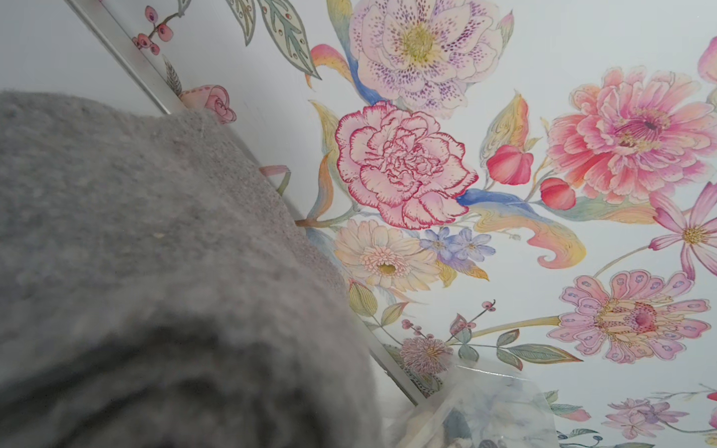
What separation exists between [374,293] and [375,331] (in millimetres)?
77

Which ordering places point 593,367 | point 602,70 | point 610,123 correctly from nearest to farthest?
point 602,70
point 610,123
point 593,367

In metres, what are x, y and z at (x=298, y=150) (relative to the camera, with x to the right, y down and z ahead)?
(-0.068, -0.077, 0.363)

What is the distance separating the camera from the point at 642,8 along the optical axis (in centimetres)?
23.6

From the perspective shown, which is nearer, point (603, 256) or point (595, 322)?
point (603, 256)

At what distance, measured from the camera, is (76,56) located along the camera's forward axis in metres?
0.257

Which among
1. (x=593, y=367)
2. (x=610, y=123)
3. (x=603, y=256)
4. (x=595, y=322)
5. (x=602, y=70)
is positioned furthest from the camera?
(x=593, y=367)

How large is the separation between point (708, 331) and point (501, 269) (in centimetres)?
21.2

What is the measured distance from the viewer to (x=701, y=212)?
12.42 inches

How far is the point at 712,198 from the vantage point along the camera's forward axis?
1.003 ft

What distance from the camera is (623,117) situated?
0.282 meters

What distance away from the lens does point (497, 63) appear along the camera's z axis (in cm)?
27.5

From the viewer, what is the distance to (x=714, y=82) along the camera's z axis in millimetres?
255

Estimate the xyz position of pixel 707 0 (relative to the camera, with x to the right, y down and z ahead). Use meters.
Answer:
(0.226, -0.137, 0.227)

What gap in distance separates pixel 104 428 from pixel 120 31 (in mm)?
380

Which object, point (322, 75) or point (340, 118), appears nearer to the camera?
point (322, 75)

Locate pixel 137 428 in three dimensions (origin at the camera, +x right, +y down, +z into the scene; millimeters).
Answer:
(-55, 47, 81)

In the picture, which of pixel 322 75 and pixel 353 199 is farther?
pixel 353 199

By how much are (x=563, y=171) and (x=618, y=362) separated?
0.281 meters

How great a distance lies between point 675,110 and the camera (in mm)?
271

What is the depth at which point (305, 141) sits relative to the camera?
13.89 inches

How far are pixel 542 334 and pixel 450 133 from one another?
294mm

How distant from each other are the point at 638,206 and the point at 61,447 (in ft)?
1.343
